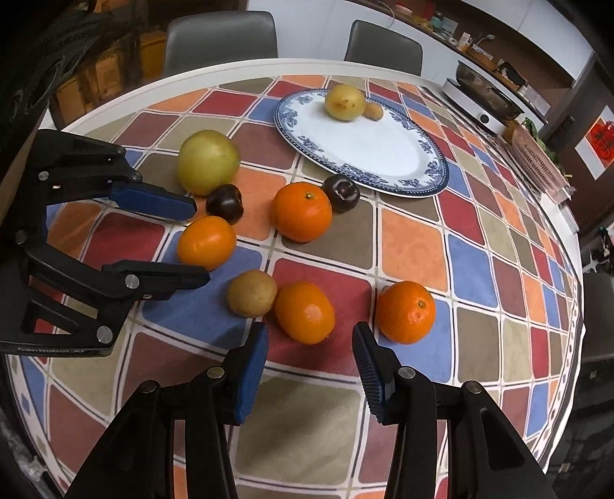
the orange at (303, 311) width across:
28 mm
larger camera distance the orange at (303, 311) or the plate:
The plate
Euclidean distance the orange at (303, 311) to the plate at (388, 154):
210 mm
